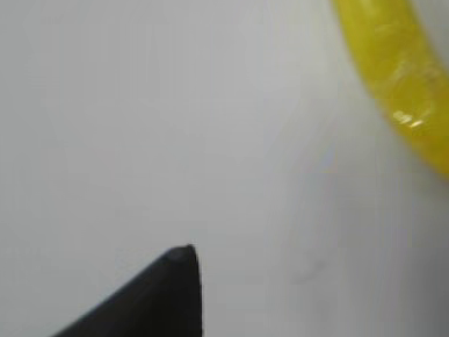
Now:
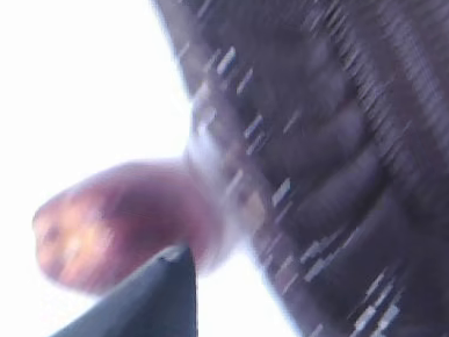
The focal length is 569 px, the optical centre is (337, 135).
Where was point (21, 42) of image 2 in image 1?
out of view
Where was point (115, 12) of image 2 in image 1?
out of view
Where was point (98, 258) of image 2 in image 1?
out of view
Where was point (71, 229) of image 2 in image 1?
out of view
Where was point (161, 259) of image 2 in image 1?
on the gripper
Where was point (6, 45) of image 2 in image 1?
out of view
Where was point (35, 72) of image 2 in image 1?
out of view
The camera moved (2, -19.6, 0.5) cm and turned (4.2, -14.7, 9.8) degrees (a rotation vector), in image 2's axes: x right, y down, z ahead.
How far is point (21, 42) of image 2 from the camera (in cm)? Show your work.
Match in image 1: out of view, so can't triangulate
Depth by eye ≈ 27.3 cm
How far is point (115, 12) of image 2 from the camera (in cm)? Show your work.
Match in image 1: out of view, so can't triangulate
Depth by eye ≈ 26.4 cm
